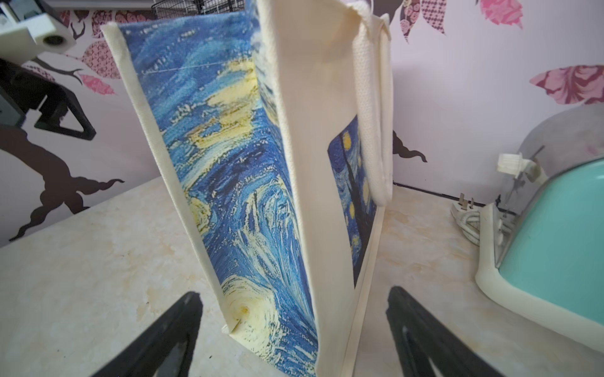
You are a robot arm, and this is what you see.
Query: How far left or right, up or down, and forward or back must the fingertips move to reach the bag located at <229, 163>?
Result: left: 55 millimetres, then up: 24 millimetres, then forward: 97 millimetres
